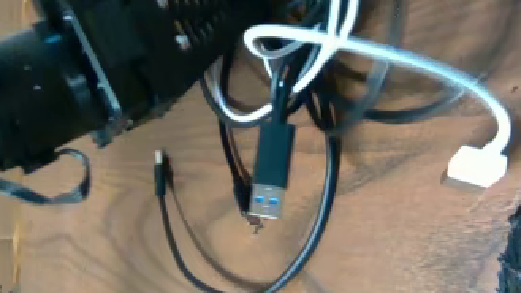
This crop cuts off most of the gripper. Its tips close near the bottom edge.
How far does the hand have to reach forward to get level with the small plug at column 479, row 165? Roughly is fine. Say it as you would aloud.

seven centimetres

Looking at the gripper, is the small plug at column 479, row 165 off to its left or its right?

right

